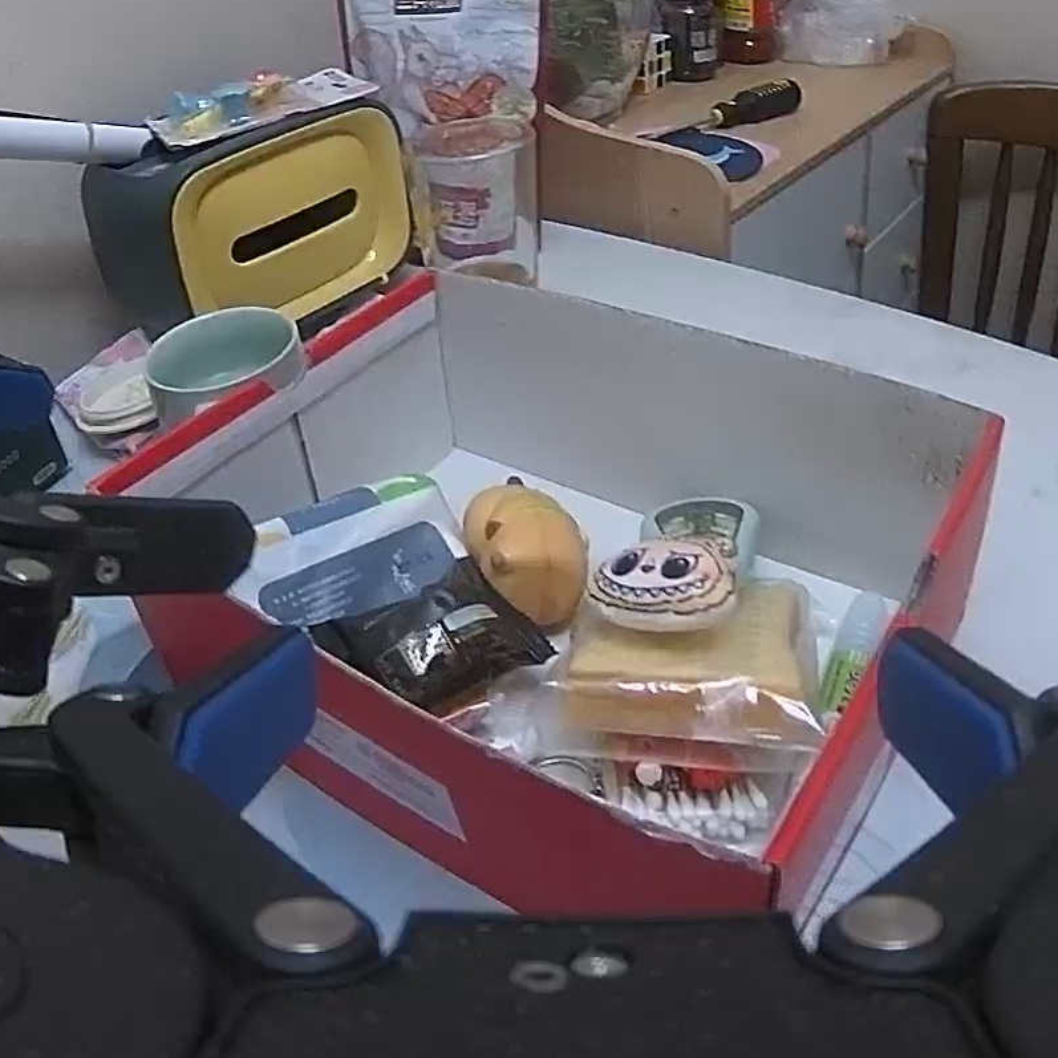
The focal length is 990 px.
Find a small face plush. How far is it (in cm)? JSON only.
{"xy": [663, 583], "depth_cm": 32.5}
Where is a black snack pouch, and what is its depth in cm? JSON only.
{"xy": [441, 643], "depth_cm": 35.9}
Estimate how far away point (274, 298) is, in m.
0.61
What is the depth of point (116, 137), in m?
0.57
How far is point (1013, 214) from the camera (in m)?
1.13
